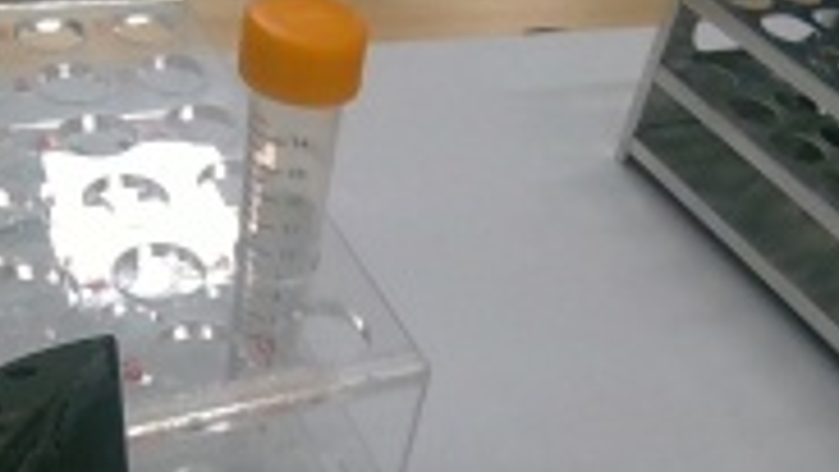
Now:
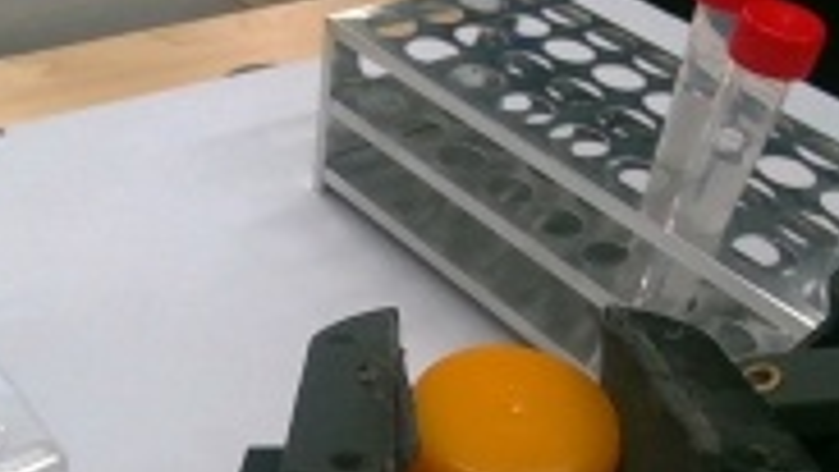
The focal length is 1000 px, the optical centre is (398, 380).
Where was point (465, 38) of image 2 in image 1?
[824, 22]
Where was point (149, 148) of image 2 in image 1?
[449, 92]
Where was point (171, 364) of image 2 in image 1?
[462, 308]
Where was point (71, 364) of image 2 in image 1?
hidden
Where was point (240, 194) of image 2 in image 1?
[538, 152]
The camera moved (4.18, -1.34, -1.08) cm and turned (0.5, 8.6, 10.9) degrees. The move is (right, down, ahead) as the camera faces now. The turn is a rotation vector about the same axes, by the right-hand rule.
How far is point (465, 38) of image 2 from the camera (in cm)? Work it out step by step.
In image 1: (824, 22)
Lens distortion: small
Without the rotation = (824, 22) rotated by (-0.5, -8.6, -10.9) degrees = (587, -9)
Parallax in x = 587 - 465 = 122 px
Pixels from centre = 587 - 398 = 189 px
Depth = (focal length * move right - pixels from centre * move ahead) / parallax = (1000 * 4.18 - 189 * (-1.08)) / 122 = (4180 - (-204.12)) / 122 = 4384.12 / 122 = 35.9 cm
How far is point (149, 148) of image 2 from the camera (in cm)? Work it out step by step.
In image 1: (449, 92)
Lens distortion: small
Without the rotation = (449, 92) rotated by (-0.5, -8.6, -10.9) degrees = (244, 109)
Parallax in x = 244 - 149 = 95 px
Pixels from centre = 244 - 398 = -154 px
Depth = (focal length * move right - pixels from centre * move ahead) / parallax = (1000 * 4.18 - (-154) * (-1.08)) / 95 = (4180 - 166.32) / 95 = 4013.68 / 95 = 42.2 cm
